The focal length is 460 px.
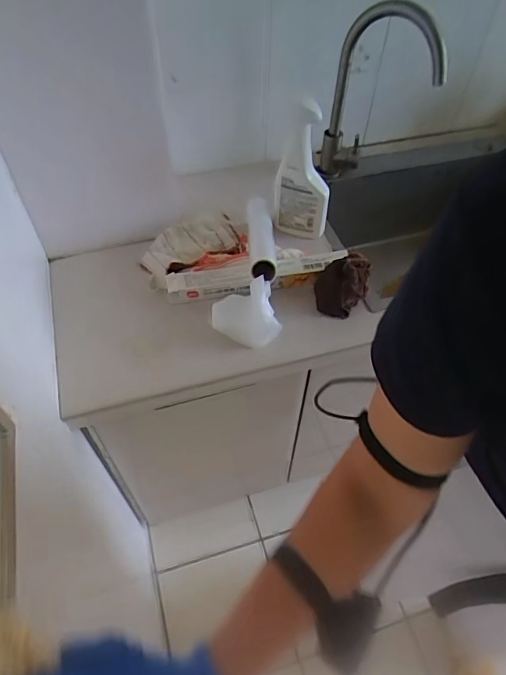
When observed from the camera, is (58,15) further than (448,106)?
No

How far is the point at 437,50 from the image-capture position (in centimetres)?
77.8

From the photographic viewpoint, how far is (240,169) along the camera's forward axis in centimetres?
106.9

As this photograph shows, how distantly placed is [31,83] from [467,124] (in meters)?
0.97

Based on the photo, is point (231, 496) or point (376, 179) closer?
point (376, 179)

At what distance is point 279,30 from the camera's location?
90.2cm

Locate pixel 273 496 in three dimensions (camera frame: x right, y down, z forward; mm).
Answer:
(60, 470, 1352)

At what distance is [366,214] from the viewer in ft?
3.74

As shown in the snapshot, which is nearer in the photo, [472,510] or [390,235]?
[472,510]

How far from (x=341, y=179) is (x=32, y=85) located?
0.64m

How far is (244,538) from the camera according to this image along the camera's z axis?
133.6 cm

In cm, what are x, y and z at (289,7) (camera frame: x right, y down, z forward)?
(6.8, -60.8, 87.0)

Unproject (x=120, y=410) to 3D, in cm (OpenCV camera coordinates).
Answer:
(-20.6, 11.4, 72.0)

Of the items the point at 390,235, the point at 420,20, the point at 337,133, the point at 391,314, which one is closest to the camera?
the point at 391,314

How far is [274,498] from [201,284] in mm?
806

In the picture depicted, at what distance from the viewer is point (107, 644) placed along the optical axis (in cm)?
36.0

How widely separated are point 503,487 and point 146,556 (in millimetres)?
1148

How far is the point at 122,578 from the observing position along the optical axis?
126.1 cm

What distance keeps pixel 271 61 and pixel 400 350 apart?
818 mm

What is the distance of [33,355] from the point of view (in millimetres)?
966

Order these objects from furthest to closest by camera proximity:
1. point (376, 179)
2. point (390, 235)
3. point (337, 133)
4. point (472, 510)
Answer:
1. point (390, 235)
2. point (376, 179)
3. point (337, 133)
4. point (472, 510)

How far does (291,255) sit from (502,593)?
59.1 centimetres

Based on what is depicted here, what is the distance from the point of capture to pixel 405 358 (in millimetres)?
393
